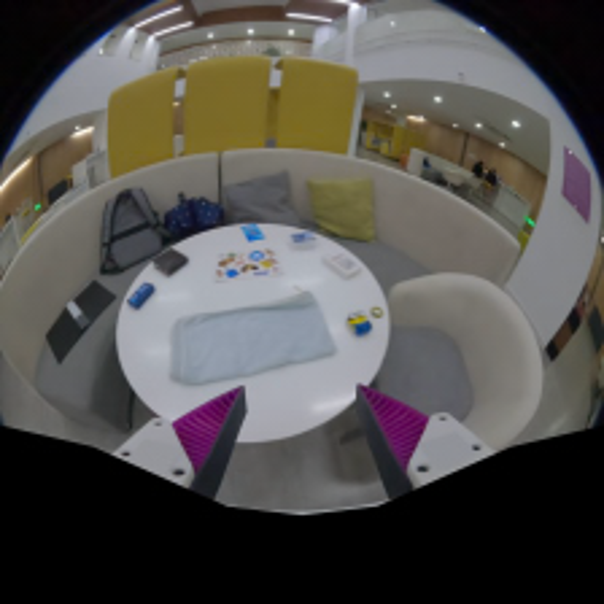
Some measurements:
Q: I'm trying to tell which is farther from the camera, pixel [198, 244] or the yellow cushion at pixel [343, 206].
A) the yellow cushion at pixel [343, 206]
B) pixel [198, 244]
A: A
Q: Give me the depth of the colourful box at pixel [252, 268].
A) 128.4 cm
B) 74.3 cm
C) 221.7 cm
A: B
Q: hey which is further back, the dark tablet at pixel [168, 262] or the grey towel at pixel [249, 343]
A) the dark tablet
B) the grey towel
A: A
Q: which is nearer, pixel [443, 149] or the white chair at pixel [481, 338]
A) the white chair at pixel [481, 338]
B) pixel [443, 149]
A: A
